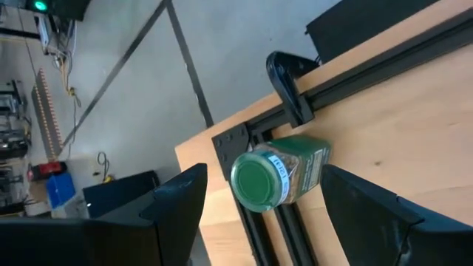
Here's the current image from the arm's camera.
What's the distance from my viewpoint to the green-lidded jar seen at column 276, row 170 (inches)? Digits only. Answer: 6.6
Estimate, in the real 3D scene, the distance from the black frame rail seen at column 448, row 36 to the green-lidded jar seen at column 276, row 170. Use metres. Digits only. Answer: 0.152
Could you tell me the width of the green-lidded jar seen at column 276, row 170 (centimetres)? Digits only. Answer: 5.1
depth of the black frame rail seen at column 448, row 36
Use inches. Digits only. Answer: 6.5
